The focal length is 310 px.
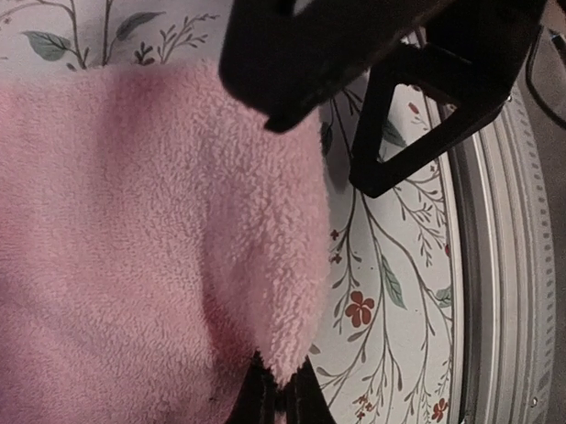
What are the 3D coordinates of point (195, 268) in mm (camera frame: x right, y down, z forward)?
(-27, 18, 94)

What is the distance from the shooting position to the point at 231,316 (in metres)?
0.090

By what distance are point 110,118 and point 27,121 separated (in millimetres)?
35

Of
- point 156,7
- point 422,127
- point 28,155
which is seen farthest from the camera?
point 422,127

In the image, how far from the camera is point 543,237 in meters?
0.213

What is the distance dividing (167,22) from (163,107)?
59 millimetres

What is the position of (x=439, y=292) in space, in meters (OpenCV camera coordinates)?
(0.086, 0.045, 0.153)

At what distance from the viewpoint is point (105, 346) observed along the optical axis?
0.081 metres

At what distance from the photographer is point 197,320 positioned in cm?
9.2

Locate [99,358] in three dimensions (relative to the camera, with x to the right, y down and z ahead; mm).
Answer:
(-58, 47, 80)

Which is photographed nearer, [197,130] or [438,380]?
[197,130]

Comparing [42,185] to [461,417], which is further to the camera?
[461,417]

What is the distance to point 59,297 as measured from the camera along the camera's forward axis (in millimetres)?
79

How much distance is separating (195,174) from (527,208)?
0.258 m

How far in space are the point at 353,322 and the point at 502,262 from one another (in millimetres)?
135

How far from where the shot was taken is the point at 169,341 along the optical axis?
0.087 m

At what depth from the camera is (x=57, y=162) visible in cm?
8.6

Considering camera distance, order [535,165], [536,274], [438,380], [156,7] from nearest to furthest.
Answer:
[156,7] → [438,380] → [536,274] → [535,165]

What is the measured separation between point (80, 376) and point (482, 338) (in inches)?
8.71

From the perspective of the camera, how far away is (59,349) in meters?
0.076

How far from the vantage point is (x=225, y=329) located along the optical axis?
0.090 meters

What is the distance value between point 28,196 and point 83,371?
0.060 meters

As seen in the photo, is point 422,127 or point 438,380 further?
point 422,127
